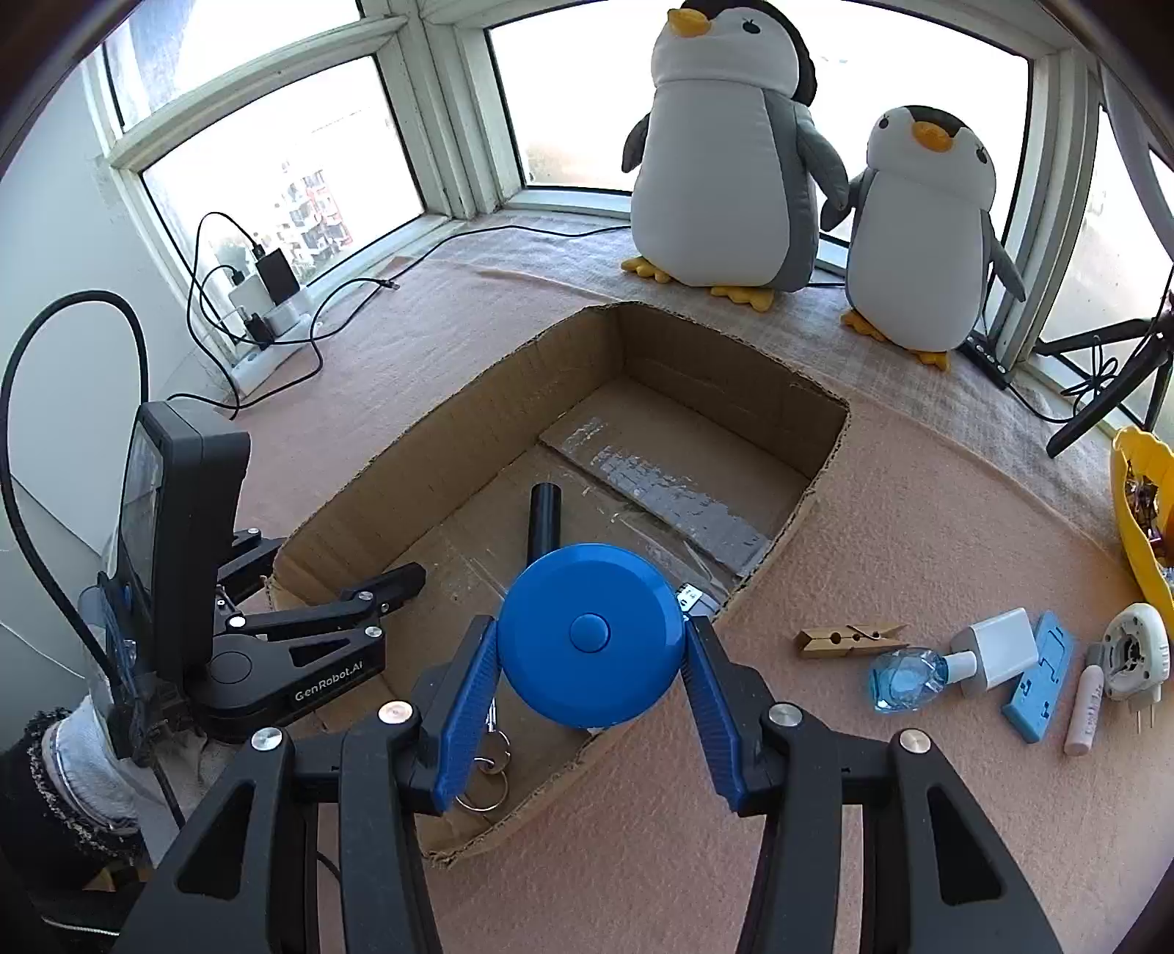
Operator: The round blue tape measure at <588, 627> less wide than 1.1 in?
Robot: nope
Operator: Which of the round blue tape measure at <588, 627> and the small blue bottle at <907, 680> is the camera farther from?
Robot: The farther one is the small blue bottle.
Operator: How much is the distance from the small blue bottle at <907, 680> to the wooden clothespin at <837, 641>? I need it in inches.
Robot: Somewhere around 1.6 in.
